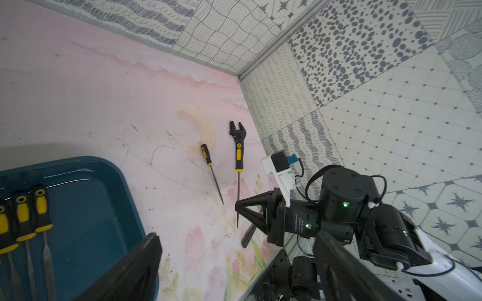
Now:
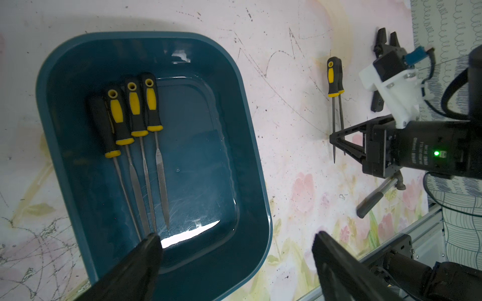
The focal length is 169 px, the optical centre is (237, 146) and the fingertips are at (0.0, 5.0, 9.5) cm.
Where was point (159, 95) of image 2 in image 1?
[50, 199]
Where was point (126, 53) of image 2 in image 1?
[17, 176]
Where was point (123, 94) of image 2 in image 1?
[10, 208]
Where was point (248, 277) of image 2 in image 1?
out of view
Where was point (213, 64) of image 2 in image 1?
[101, 170]
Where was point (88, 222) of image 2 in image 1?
out of view
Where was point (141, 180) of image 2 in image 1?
[24, 281]
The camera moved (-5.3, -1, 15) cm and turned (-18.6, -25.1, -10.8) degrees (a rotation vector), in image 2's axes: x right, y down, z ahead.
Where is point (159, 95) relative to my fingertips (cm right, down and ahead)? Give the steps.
Same point in image 1: (50, 199)
Lens distortion: small, but non-square pixels can throw off triangulation
Estimated depth ~ 20.8 cm
Right of the camera ~ -9.6 cm
Down from the camera ~ -5.8 cm
From the fingertips = (right, down, depth) - fingertips = (-9.6, -5.8, 20.8) - (0.0, 5.0, 9.5) = (-9.6, -10.8, 11.3) cm
Between the fingers? no
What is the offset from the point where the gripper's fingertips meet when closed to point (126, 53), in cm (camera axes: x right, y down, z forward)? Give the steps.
Same point in image 1: (17, 176)
Lens distortion: small, but non-square pixels can throw off triangulation
Estimated depth ~ 15.8 cm
Right of the camera ~ -10.4 cm
Down from the camera ~ -8.2 cm
From the fingertips = (right, down, depth) - fingertips = (-10.4, -8.2, 15.8) - (0.0, 5.0, 9.5) = (-10.4, -13.2, 6.3) cm
Between the fingers? no
